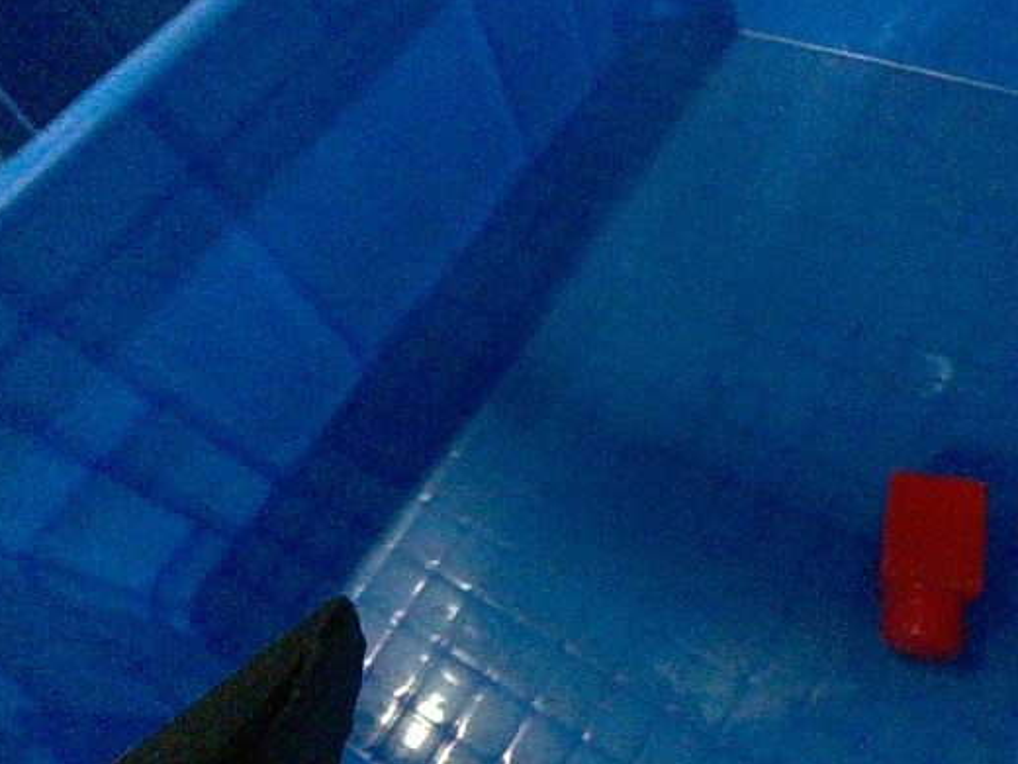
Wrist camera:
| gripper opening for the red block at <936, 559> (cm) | 3.2 |
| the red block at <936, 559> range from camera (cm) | 25.7 |
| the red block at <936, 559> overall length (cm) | 6.1 |
